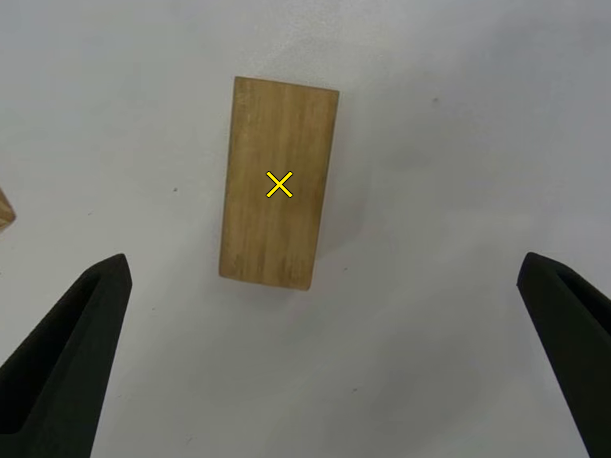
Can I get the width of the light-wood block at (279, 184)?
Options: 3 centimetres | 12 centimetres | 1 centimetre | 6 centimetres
3 centimetres
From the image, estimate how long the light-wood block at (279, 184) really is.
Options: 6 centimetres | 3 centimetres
6 centimetres
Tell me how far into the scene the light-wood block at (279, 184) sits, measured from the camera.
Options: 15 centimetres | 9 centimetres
15 centimetres
